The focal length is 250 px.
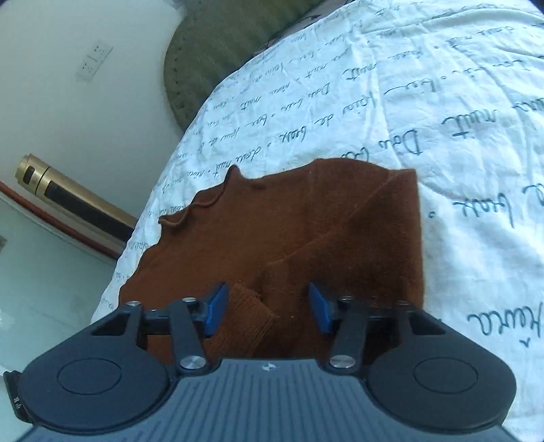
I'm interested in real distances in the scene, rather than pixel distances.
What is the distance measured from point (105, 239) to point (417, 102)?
4.467ft

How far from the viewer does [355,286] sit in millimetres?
116

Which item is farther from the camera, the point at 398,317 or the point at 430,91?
the point at 430,91

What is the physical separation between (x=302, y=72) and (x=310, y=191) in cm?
24.2

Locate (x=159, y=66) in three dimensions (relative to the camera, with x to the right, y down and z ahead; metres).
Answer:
(-0.440, -0.646, 0.780)

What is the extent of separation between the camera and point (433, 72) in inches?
6.38

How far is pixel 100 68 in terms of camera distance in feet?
2.236

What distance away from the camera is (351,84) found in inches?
9.22

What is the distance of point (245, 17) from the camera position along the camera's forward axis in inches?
28.56

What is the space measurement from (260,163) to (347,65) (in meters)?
0.168

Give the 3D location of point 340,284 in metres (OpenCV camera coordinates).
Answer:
(0.035, 0.027, 0.122)

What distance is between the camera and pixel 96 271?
995 millimetres

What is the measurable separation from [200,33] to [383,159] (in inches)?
37.34

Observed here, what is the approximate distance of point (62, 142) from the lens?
76.7cm

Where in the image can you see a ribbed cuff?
(248, 316)

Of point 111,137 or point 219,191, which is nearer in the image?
point 219,191

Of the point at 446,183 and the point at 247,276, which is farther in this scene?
the point at 247,276

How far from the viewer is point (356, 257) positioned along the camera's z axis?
0.119 m
